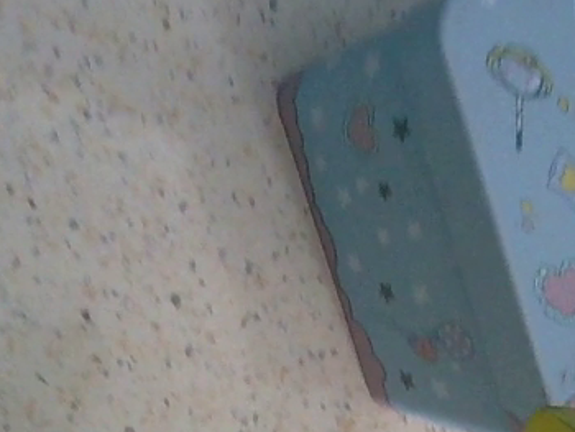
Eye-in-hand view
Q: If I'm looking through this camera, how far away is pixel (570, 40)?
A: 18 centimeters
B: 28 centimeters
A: A: 18 centimeters
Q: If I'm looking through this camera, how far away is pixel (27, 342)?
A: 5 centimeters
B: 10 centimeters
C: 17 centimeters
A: C: 17 centimeters
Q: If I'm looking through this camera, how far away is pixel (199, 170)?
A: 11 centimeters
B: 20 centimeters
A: B: 20 centimeters
